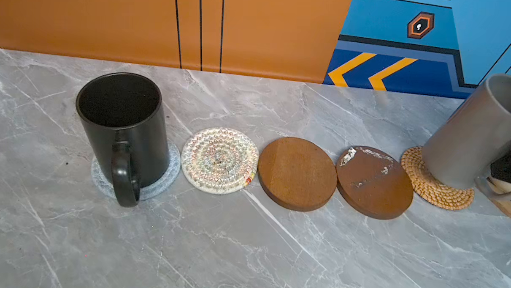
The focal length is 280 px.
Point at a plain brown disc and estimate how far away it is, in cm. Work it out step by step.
Position in the image: (296, 168)
Edges: (263, 150), (330, 198)
Size in the image = sqrt((330 - 263)**2 + (198 - 150)**2) = 82 px
Physical size ~ 10.7 cm
Distance = focal length * physical size / size in the image = 280 * 10.7 / 82 = 36.5 cm
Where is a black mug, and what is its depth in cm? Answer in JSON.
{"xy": [119, 102], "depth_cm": 32.4}
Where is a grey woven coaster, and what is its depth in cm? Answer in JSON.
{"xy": [161, 185], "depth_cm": 34.6}
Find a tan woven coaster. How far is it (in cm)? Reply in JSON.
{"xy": [445, 197], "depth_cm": 40.1}
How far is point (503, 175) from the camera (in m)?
0.305
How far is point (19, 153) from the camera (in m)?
0.351
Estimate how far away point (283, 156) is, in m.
0.395
